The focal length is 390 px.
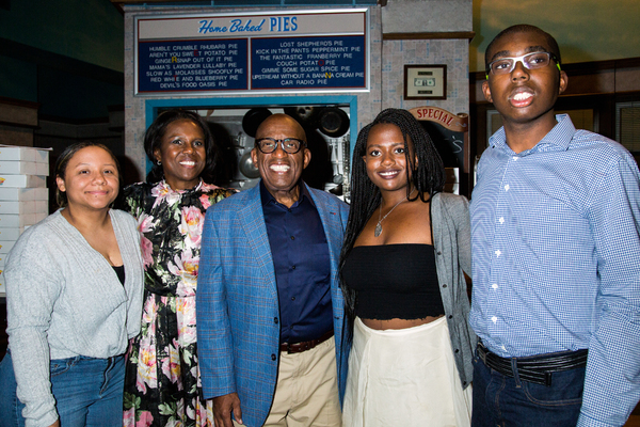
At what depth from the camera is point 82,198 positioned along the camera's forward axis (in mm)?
1578

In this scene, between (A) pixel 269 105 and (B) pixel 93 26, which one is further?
(B) pixel 93 26

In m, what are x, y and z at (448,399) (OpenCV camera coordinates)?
(0.46, 0.67, 1.42)

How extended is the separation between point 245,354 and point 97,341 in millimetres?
577

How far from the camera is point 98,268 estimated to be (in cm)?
155

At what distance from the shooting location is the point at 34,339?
1.37 meters

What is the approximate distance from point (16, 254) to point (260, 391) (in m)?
1.05

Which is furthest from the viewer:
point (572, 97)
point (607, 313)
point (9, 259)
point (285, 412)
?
point (572, 97)

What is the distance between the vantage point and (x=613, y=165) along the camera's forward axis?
1037 mm

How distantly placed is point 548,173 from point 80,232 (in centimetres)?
172

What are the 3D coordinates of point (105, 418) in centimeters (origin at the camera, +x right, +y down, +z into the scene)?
(-88, 84, 162)

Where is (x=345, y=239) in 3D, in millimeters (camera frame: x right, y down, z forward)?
(115, 120, 1812)

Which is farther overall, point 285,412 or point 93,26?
point 93,26

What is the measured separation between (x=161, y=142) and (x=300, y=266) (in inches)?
40.3

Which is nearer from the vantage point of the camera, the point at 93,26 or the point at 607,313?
the point at 607,313

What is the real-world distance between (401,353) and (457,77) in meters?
2.77

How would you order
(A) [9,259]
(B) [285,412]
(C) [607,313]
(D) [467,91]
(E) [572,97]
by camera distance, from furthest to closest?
(E) [572,97] → (D) [467,91] → (B) [285,412] → (A) [9,259] → (C) [607,313]

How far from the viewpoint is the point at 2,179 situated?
2.61 m

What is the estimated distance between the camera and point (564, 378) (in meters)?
1.11

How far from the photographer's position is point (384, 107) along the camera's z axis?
352cm

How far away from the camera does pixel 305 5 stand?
11.4 ft

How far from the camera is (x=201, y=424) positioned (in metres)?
1.85

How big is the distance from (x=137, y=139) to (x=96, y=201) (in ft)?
7.22
